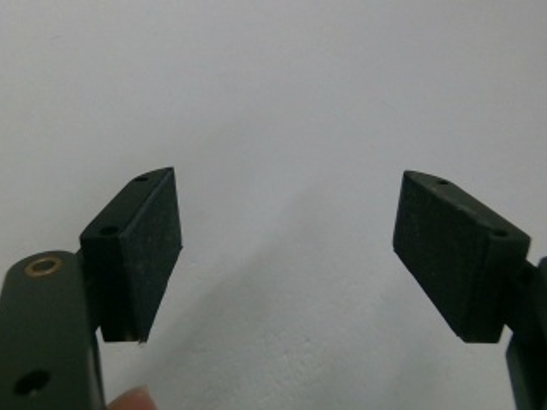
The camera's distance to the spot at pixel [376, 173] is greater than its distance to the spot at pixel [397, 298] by 0.030 meters.
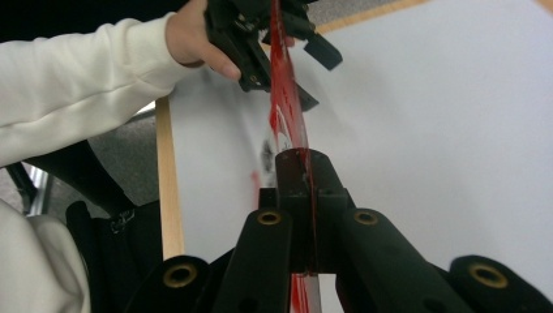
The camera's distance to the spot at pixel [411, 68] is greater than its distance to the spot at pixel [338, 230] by 0.280 meters.
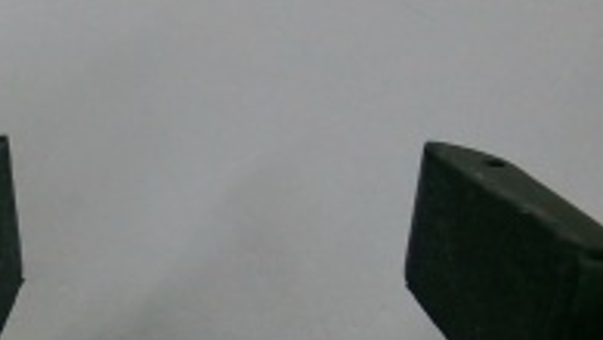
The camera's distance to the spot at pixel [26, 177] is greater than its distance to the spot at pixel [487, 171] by 0.051 meters.
